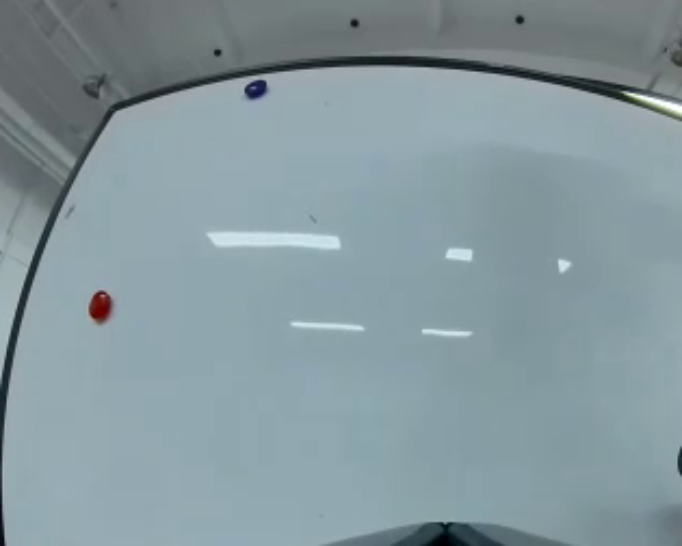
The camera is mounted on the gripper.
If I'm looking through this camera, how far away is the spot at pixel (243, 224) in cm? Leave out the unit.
33
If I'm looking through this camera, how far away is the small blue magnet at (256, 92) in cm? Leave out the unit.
43
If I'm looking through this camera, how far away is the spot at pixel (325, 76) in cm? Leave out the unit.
42
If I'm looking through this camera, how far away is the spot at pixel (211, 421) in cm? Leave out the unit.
25
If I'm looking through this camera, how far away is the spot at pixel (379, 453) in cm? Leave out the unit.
21
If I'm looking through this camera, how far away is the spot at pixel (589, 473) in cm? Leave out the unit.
16
